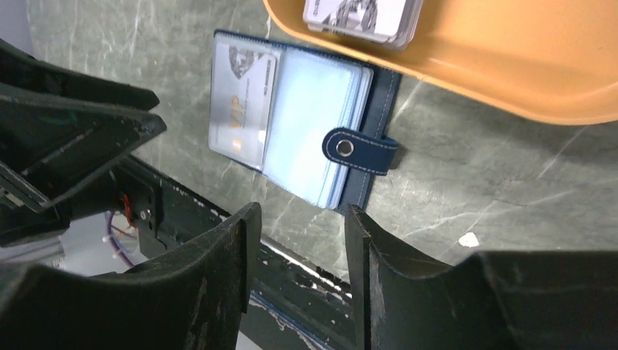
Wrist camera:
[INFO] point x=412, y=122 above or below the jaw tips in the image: Above.
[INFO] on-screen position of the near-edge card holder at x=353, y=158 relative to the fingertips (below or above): Above.
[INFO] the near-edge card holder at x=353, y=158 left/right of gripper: Right.
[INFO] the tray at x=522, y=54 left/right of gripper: Right.
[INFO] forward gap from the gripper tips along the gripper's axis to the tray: 0.055 m.
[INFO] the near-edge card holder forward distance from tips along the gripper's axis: 0.041 m.
